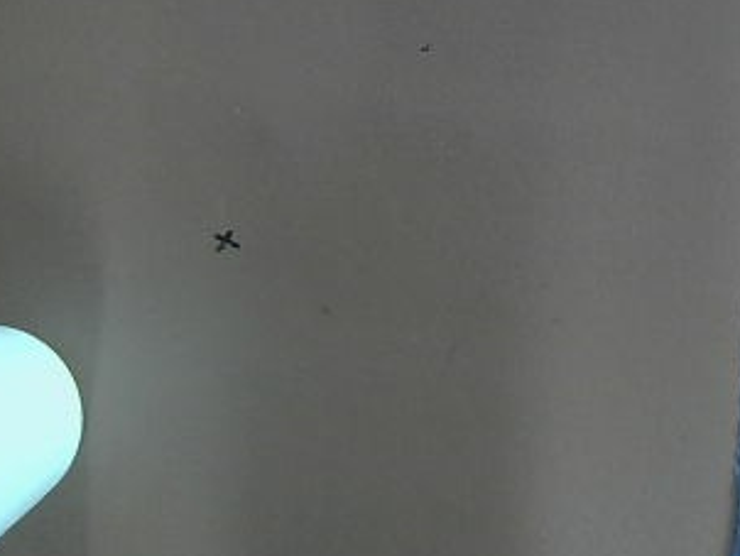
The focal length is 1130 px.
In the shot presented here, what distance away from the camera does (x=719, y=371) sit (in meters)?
0.33

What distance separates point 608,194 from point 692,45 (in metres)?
0.05

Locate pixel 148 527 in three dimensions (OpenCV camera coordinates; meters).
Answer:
(-0.067, 0.076, 0.365)

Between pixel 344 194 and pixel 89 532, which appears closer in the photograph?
pixel 344 194

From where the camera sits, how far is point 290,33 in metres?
0.34

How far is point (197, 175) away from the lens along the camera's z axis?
354mm

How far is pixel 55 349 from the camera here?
1.204ft

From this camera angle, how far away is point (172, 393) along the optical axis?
36.0cm

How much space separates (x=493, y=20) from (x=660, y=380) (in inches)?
4.63

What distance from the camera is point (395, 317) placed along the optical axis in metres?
0.34

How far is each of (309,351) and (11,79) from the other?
125 mm

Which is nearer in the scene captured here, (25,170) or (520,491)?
(520,491)

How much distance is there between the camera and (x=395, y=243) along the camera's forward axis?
343mm

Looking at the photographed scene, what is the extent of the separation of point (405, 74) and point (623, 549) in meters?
0.16

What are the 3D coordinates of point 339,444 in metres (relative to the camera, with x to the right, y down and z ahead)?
(-0.009, 0.050, 0.351)

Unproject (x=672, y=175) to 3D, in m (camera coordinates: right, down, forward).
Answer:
(0.088, -0.030, 0.324)

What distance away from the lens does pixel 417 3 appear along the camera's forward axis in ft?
1.10

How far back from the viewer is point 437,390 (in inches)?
13.52

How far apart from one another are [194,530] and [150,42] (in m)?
0.15

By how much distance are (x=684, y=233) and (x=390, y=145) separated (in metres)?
0.09

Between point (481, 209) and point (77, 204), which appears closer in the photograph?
point (481, 209)
